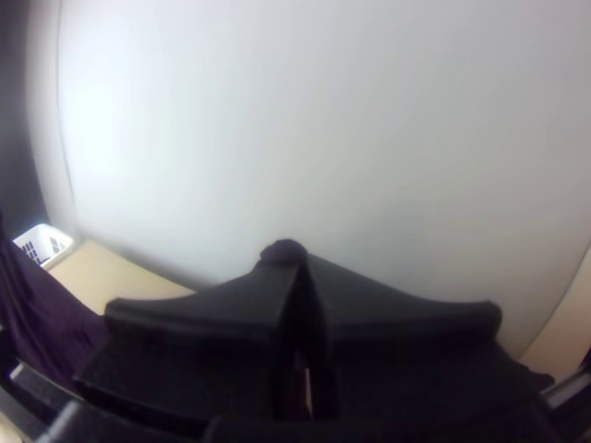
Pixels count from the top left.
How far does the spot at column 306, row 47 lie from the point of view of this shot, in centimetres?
Around 43.9 centimetres.

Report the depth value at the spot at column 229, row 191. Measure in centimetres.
63.1 centimetres from the camera.

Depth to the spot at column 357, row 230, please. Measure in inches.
About 22.6 inches.

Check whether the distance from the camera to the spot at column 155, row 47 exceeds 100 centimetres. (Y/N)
N

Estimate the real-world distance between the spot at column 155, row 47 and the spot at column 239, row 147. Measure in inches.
The distance is about 13.6 inches.

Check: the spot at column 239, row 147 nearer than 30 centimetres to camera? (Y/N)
N

